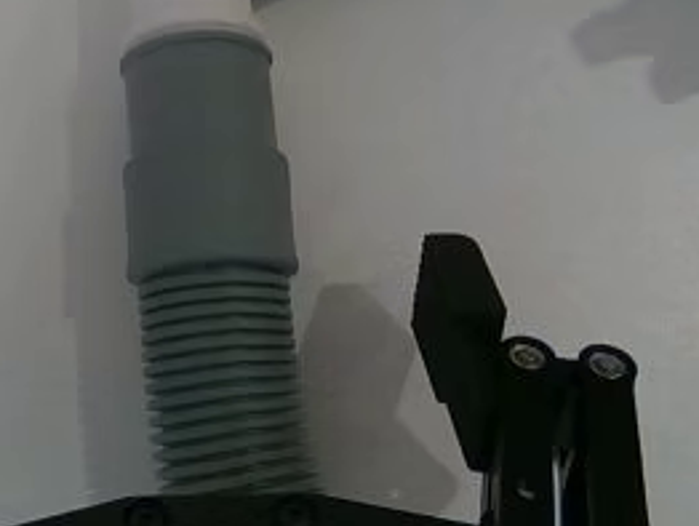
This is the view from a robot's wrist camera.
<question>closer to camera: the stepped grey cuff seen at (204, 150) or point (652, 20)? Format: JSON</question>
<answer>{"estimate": "stepped grey cuff seen at (204, 150)"}</answer>
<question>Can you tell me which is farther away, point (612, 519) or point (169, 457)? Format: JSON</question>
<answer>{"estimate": "point (169, 457)"}</answer>
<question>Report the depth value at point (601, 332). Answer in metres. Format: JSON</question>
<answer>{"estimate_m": 0.158}</answer>
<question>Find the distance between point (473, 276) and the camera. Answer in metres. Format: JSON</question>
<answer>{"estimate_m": 0.146}</answer>
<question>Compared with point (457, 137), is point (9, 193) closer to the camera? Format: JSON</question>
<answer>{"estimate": true}</answer>
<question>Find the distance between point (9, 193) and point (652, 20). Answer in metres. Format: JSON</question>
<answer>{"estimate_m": 0.105}</answer>
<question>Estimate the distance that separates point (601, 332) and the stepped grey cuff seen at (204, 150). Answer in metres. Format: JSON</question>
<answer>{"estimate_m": 0.065}</answer>
